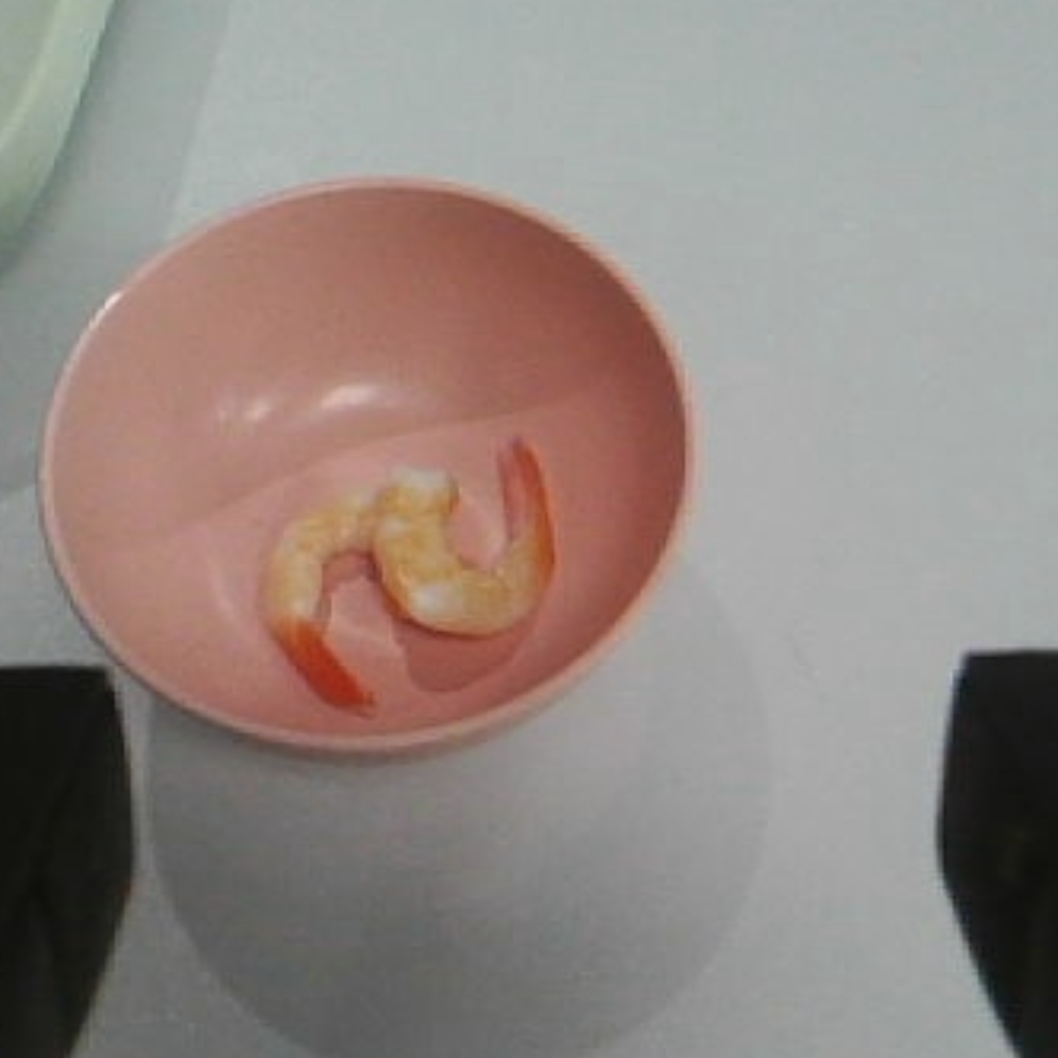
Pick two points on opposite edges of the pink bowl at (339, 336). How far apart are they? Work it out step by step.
Physical span ≈ 13.2 cm
Edges: (43, 465), (689, 465)
Apparent span = 689 − 43 = 646 px
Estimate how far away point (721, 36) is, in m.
0.468
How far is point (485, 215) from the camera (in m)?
0.355
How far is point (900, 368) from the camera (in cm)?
40.4
